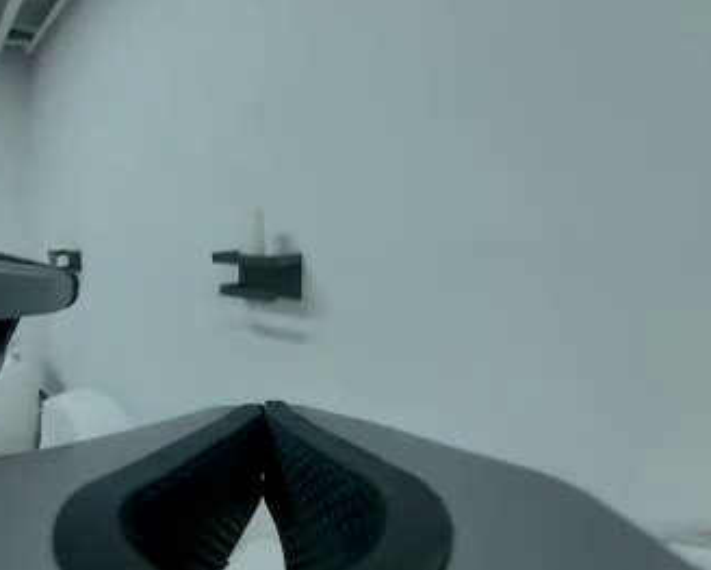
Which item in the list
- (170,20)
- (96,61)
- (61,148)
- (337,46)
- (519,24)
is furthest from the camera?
(61,148)

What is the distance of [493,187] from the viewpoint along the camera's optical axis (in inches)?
19.68

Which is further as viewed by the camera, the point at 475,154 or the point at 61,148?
the point at 61,148

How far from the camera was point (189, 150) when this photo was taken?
2.393 feet

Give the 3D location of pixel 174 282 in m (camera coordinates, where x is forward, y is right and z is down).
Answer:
(0.812, -0.493, 0.002)

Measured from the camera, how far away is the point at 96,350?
108.2cm

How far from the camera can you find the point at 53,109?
3.641 feet

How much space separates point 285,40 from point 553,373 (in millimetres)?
798

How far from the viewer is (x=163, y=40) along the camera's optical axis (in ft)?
2.357

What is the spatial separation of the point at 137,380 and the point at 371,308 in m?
0.891

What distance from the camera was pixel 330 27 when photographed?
54.1 centimetres

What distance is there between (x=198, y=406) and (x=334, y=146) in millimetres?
769

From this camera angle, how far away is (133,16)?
0.767 metres

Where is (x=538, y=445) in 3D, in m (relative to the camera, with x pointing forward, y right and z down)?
(0.521, 0.311, 0.264)

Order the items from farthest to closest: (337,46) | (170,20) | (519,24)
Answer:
(170,20), (337,46), (519,24)

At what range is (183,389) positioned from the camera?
33.56 inches

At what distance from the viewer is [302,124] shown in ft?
1.968

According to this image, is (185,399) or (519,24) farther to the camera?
(185,399)

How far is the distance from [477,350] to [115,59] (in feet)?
4.725

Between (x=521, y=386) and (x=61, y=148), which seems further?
(x=61, y=148)

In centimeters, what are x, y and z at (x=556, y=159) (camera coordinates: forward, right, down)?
(45.9, 30.7, -17.6)

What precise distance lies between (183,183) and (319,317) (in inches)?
20.19

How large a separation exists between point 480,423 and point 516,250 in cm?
28.9
